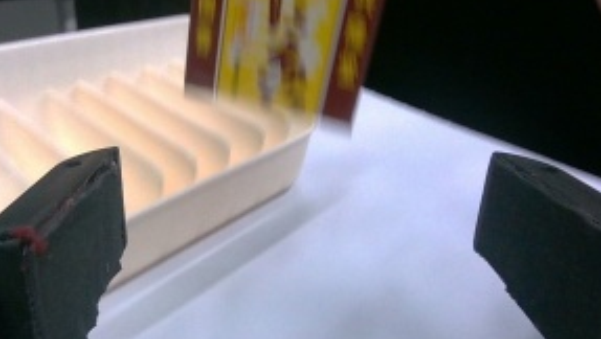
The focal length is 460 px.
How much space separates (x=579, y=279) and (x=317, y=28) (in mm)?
95

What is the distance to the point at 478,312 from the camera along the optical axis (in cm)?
26.2

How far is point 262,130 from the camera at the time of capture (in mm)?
278

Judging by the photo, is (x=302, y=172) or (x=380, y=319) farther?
(x=302, y=172)

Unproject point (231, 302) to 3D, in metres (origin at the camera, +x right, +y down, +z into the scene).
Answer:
(-0.037, 0.071, 0.240)

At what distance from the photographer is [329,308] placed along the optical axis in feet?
0.813

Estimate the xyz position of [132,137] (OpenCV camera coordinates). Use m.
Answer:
(-0.099, -0.019, 0.260)

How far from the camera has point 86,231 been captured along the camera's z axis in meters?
0.076

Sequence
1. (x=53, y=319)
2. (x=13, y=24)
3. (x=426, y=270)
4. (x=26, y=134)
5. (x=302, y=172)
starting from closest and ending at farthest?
(x=53, y=319)
(x=26, y=134)
(x=426, y=270)
(x=302, y=172)
(x=13, y=24)

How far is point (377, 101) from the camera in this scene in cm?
49.8

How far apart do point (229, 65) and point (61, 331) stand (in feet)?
0.331

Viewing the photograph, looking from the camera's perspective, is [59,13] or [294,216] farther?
[59,13]

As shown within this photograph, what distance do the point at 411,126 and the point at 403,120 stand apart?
0.045ft

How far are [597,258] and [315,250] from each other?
21.8 cm

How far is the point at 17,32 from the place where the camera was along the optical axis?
1589 millimetres

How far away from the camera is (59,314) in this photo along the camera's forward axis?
0.220 feet

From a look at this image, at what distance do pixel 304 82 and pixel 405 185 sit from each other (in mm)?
237

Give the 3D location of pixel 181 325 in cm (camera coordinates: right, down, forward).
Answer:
(-6.0, 7.8, 22.4)

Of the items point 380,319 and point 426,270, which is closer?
point 380,319

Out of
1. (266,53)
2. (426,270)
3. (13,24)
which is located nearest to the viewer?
(266,53)

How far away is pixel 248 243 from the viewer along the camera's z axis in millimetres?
280

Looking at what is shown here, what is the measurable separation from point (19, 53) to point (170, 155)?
121 millimetres

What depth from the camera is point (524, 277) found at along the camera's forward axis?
89mm
